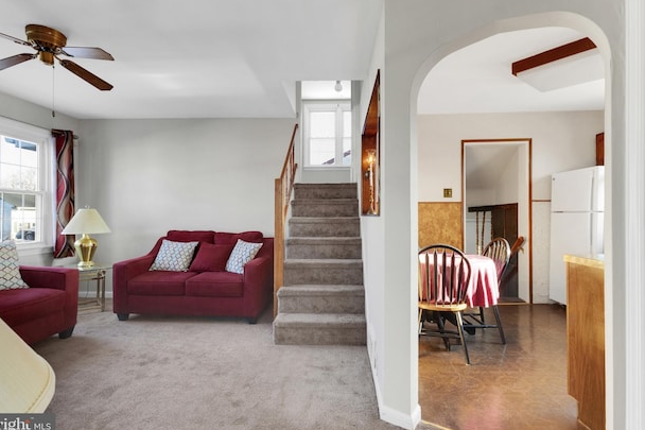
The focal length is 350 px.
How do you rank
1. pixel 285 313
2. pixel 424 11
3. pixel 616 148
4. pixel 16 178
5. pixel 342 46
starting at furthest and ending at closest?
pixel 16 178 → pixel 285 313 → pixel 342 46 → pixel 424 11 → pixel 616 148

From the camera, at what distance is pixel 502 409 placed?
2.09m

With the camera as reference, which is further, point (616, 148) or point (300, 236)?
point (300, 236)

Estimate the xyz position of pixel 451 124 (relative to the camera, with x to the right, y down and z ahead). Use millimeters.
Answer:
(1671, -1170, 4520)

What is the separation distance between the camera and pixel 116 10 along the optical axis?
221cm

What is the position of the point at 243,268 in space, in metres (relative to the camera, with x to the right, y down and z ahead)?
(-0.86, 0.58, 3.80)

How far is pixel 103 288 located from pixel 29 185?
1.56 metres

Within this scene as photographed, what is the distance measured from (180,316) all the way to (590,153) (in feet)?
17.4

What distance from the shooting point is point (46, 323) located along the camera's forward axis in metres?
3.02

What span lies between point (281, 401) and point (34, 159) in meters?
4.35

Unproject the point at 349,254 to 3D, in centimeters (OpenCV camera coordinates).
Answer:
(29, 42, 375)

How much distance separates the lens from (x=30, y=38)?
2398mm

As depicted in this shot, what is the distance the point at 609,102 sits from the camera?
1249 mm

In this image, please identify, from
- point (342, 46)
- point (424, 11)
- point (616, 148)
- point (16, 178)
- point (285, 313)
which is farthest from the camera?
point (16, 178)

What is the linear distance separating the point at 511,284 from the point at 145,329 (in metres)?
4.58

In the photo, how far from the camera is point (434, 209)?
4528 millimetres

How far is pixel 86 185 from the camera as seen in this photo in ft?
16.0

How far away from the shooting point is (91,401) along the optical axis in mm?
2139

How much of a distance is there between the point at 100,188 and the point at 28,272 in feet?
6.00

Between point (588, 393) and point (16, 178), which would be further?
point (16, 178)

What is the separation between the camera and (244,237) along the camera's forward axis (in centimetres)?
443

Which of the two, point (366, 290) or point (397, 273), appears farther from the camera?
point (366, 290)

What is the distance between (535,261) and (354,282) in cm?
253
